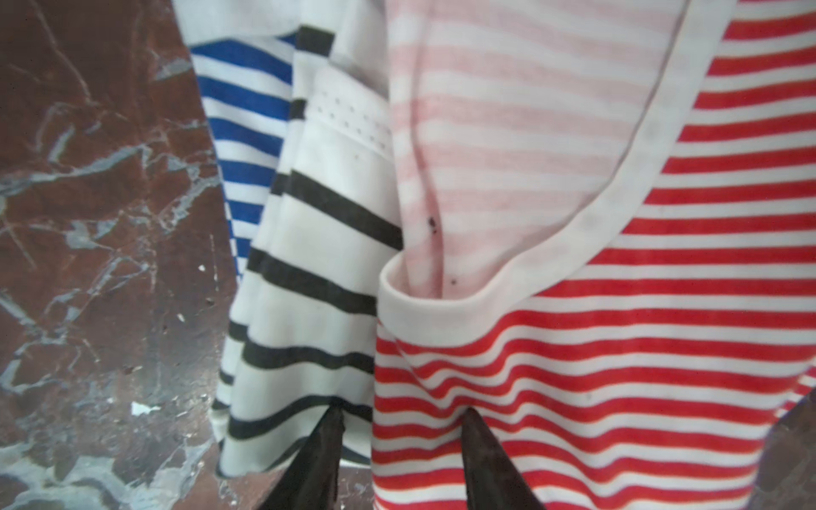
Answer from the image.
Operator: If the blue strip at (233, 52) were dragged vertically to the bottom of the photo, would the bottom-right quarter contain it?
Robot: No.
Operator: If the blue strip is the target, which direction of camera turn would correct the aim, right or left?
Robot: Left.
